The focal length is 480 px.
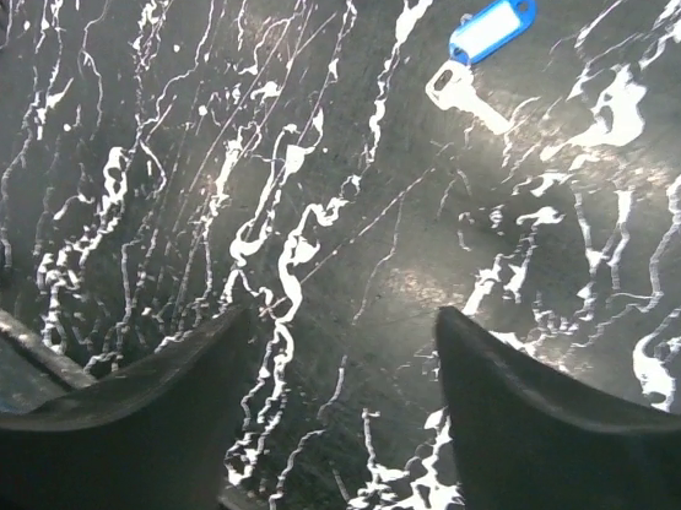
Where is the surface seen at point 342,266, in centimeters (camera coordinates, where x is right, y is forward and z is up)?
(0.2, 31.6, -0.8)

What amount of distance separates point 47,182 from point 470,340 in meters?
0.42

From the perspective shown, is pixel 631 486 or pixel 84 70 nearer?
pixel 631 486

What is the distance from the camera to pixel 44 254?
0.42 meters

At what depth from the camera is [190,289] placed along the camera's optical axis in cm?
36.7

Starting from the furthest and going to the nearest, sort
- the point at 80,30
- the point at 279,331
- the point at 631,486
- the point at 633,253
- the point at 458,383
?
the point at 80,30 → the point at 279,331 → the point at 633,253 → the point at 458,383 → the point at 631,486

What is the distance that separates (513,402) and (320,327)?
0.25 meters

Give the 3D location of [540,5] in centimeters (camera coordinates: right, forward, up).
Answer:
(10.6, 25.0, 13.2)

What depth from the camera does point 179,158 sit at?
35.3 centimetres

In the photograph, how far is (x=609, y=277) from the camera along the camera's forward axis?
0.26 m

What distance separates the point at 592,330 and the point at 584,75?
137 mm

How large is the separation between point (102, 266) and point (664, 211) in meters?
0.40

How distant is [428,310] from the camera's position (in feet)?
0.98

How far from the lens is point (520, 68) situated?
0.848ft

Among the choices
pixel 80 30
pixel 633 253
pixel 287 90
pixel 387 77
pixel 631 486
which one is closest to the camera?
pixel 631 486

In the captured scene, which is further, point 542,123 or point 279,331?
point 279,331

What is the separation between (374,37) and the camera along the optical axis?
0.939ft

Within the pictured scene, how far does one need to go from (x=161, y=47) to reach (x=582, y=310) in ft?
1.08

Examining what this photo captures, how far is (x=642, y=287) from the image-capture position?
0.824ft

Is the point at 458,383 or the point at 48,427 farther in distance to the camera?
the point at 458,383

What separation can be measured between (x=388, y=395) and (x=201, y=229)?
17.8cm

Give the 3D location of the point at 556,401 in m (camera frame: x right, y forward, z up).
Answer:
(0.035, 0.077, -0.024)

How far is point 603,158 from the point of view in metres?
0.25
